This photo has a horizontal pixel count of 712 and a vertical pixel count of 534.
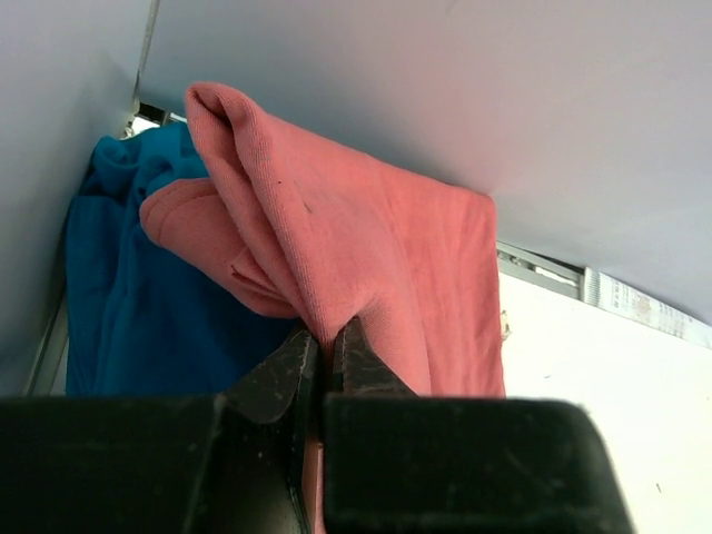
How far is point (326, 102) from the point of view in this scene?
0.240 metres

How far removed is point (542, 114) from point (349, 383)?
21.1 cm

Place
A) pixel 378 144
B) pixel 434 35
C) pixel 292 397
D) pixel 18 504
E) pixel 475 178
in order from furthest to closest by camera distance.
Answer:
pixel 475 178 → pixel 378 144 → pixel 434 35 → pixel 292 397 → pixel 18 504

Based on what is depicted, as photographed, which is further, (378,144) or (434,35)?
(378,144)

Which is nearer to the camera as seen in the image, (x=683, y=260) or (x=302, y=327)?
(x=302, y=327)

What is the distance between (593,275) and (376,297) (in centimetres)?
42.7

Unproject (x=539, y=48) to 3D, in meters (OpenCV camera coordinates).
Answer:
(0.084, -0.098, 0.190)

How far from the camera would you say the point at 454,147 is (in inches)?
10.65

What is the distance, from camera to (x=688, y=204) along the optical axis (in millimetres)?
309

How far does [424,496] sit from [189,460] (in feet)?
0.066

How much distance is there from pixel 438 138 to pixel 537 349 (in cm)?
22.2

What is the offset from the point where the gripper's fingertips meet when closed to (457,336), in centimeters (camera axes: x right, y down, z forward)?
(7.2, 2.2, 11.3)

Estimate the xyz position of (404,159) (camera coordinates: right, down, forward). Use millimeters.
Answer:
(38, -74, 290)

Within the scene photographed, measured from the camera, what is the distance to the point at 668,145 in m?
0.247

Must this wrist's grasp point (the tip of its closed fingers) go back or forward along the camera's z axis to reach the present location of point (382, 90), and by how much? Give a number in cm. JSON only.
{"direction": "forward", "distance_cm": 7.7}

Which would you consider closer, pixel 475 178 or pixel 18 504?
pixel 18 504

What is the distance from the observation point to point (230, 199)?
0.133 m

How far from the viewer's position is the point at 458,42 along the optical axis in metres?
0.191

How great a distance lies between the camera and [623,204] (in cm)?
32.0

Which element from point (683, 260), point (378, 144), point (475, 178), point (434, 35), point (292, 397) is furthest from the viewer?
point (683, 260)

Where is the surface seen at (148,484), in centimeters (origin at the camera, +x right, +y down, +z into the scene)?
(-1.6, 1.7, 3.5)

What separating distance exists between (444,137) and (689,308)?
50.4 cm

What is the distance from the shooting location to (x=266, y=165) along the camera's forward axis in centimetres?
13.0

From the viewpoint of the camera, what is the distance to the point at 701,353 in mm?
555

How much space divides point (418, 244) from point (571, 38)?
121 millimetres

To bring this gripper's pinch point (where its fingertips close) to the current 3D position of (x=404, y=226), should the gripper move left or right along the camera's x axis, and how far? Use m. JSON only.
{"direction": "right", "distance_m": 0.037}

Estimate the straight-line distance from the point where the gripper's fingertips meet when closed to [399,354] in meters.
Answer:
0.027
